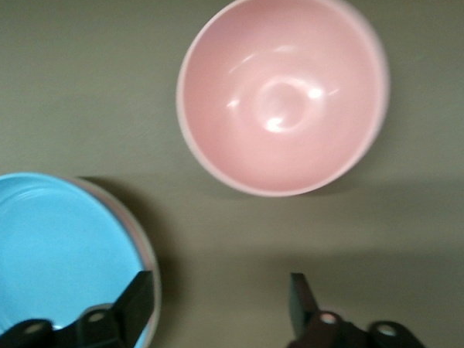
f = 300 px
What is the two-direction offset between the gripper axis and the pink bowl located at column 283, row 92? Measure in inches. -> 1.7 inches to the right, then 4.6 inches up
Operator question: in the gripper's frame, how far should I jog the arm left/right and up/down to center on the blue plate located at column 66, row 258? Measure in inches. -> 6.0 inches to the left, then 1.2 inches down
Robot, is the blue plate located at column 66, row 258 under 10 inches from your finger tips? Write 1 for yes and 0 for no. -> 1
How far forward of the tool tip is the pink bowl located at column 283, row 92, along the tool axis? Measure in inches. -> around 3.6 inches
